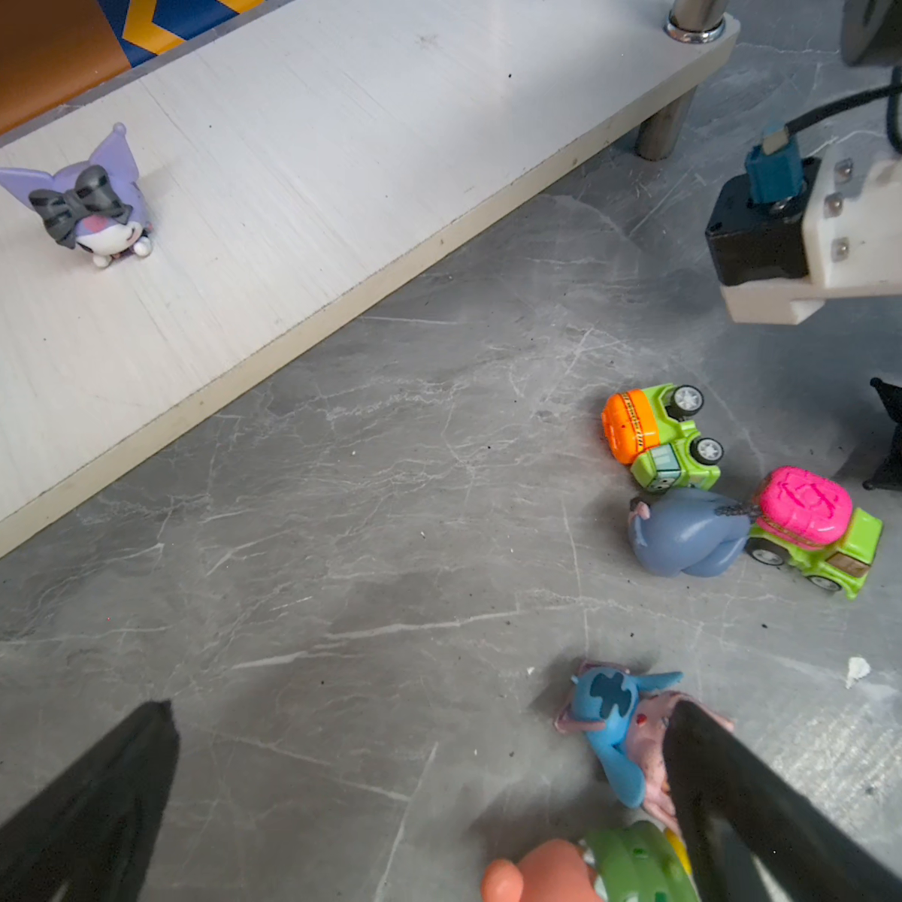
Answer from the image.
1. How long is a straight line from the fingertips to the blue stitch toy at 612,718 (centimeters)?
11.4
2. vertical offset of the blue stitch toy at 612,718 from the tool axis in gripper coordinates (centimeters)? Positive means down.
7.2
